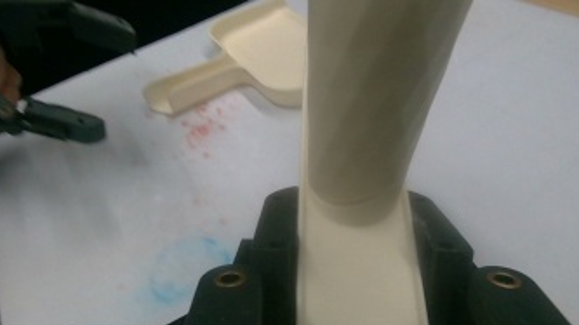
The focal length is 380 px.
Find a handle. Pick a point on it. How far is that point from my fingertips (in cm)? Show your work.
Where the fingertips would meet: pixel (344, 230), depth ≈ 11.2 cm
Handle: pixel (193, 86), depth ≈ 31.8 cm
Forward = object depth - fingertip depth = 31.8 - 11.2 = 20.6 cm
Right of the fingertips ≈ -11.0 cm
Down from the fingertips ≈ -11.0 cm
Distance = sqrt(forward^2 + right^2 + down^2) = sqrt(20.6^2 + (-11.0)^2 + (-11.0)^2) = 25.8 cm
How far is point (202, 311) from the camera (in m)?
0.063
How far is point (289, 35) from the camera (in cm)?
38.3
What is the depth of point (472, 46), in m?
0.331
